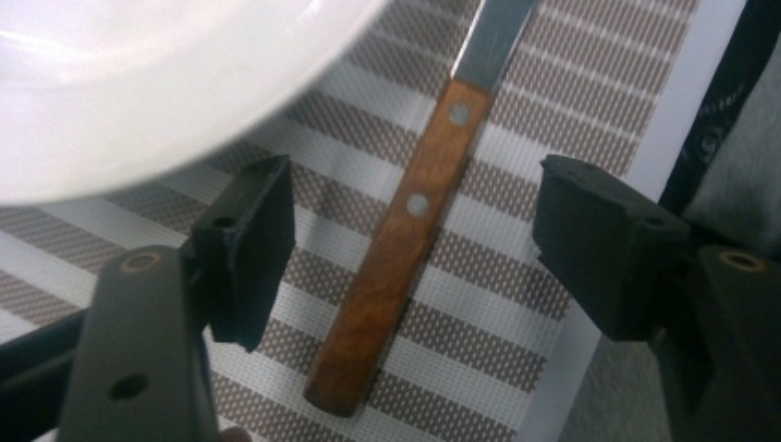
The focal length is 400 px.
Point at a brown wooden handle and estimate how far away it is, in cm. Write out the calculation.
Position in the image: (406, 249)
Edge pixels: (325, 410), (473, 85)
Size in pixels = √((473 - 325)² + (410 - 85)²) = 357 px
Physical size ≈ 9.7 cm
Distance from the camera = focal length × physical size / size in pixels = 400 × 9.7 / 357 = 10.9 cm
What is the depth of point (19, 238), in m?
0.123
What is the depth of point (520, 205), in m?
0.117
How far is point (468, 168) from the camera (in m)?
0.118
